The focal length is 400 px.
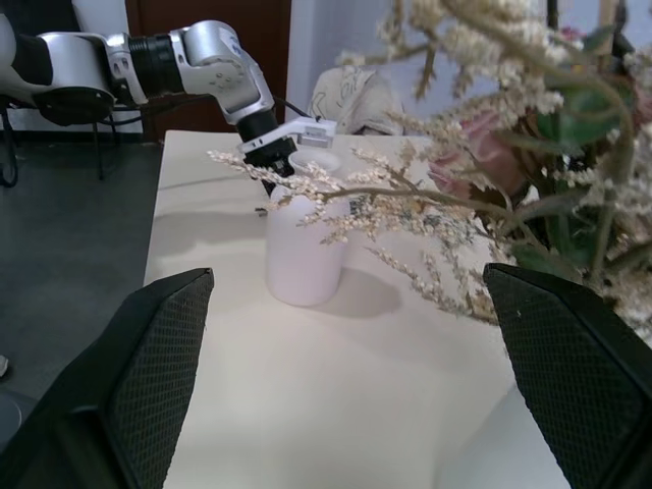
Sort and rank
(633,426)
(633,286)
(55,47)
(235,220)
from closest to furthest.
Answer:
(633,426) → (633,286) → (55,47) → (235,220)

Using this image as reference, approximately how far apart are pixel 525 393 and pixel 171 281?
79 millimetres

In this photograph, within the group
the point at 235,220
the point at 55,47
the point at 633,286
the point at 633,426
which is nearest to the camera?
the point at 633,426

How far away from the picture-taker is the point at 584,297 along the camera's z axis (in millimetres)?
74

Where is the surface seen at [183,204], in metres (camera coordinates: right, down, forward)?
(-0.176, -0.051, 0.516)

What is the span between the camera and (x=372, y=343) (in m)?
0.36

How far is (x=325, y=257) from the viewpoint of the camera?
0.36 m

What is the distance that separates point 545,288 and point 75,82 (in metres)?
0.39

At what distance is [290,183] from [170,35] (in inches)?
11.86

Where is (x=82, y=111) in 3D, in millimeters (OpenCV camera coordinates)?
(-213, -118, 355)

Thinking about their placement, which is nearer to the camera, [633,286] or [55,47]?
[633,286]

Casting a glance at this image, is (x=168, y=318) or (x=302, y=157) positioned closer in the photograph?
(x=168, y=318)

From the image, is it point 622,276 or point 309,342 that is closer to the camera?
point 622,276

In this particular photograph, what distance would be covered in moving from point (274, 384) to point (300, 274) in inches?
3.95

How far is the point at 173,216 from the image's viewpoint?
49.2 centimetres

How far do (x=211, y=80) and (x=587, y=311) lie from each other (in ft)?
1.29

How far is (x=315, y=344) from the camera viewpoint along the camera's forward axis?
0.35 m

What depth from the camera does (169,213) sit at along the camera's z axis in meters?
0.49

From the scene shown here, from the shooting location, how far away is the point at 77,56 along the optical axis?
339 millimetres

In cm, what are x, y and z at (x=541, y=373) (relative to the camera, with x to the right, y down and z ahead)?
(4.3, 2.5, 7.8)

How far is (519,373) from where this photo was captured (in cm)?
8.7

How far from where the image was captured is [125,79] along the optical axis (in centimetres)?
36.3
